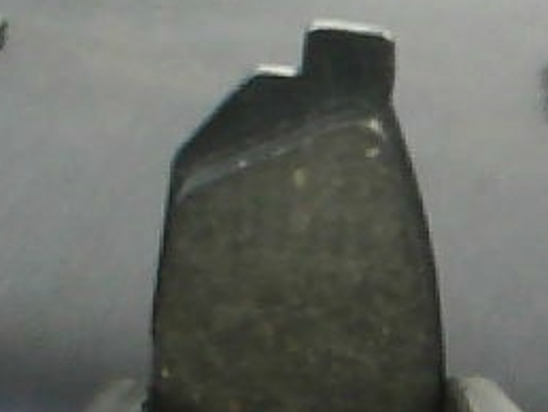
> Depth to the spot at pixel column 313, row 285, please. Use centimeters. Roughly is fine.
11
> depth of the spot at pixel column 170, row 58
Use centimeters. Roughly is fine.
81
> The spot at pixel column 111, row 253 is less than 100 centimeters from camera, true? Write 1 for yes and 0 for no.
1
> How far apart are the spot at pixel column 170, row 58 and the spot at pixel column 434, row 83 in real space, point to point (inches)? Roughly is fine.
8
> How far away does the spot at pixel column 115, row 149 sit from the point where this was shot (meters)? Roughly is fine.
0.69
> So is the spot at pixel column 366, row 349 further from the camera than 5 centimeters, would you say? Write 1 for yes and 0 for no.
1
